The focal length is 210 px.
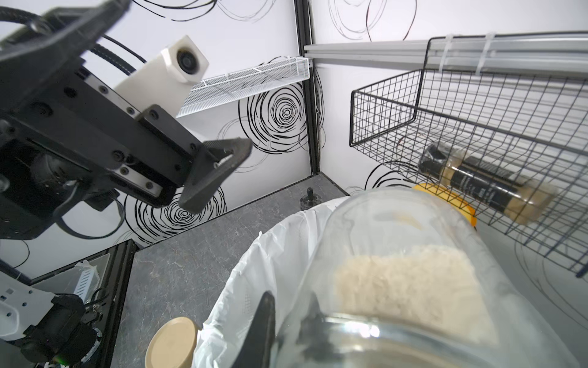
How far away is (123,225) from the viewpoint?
0.681 meters

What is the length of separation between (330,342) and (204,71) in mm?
235

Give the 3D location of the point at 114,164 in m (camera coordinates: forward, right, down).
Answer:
(0.142, -0.120, -0.012)

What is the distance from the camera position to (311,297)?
0.080 m

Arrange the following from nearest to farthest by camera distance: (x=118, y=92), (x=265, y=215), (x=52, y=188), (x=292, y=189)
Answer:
(x=118, y=92) → (x=52, y=188) → (x=265, y=215) → (x=292, y=189)

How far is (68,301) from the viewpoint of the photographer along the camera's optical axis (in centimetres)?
40.6

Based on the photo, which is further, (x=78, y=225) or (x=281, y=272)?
(x=78, y=225)

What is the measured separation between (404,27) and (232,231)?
64.7 cm

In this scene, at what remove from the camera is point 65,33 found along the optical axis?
9.1cm

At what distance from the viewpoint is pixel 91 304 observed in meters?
0.529

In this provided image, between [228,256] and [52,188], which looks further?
[228,256]

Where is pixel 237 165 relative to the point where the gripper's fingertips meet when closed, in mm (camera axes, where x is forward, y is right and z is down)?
(59, -39, -63)

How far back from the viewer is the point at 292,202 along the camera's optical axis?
2.415 ft

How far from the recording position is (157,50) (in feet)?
1.710

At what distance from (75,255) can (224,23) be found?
0.810 meters

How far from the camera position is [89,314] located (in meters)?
0.503

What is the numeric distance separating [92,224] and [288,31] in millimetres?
826

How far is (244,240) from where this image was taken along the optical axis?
2.082 feet

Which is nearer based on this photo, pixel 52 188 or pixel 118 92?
pixel 118 92

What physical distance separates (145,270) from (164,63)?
0.616 metres

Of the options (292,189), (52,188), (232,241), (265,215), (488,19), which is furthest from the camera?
(292,189)

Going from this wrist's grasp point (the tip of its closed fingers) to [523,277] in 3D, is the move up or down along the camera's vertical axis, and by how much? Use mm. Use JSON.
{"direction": "down", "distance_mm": 100}

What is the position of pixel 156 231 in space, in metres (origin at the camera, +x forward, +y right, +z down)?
(0.733, -0.470, 0.160)

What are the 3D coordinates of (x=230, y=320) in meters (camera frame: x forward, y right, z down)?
(0.195, -0.055, 0.122)

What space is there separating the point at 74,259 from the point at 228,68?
751mm

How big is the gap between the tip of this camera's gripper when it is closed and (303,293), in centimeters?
1.5

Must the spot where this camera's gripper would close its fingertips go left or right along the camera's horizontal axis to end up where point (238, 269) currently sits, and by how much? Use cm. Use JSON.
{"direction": "left", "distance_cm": 5.5}
